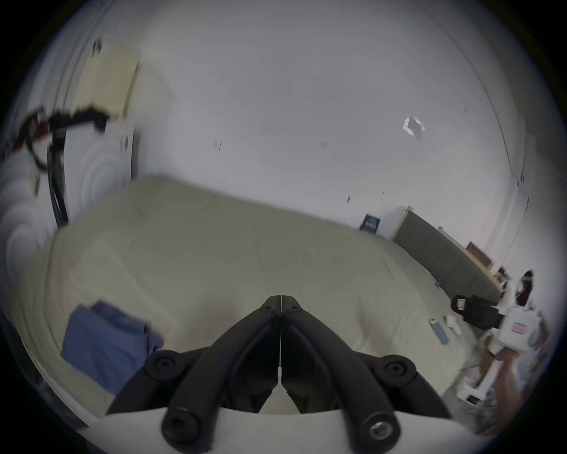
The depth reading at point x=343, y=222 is 1.21 m.
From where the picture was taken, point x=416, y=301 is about 0.61 m away.
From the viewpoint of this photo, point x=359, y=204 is 1.15 m away.
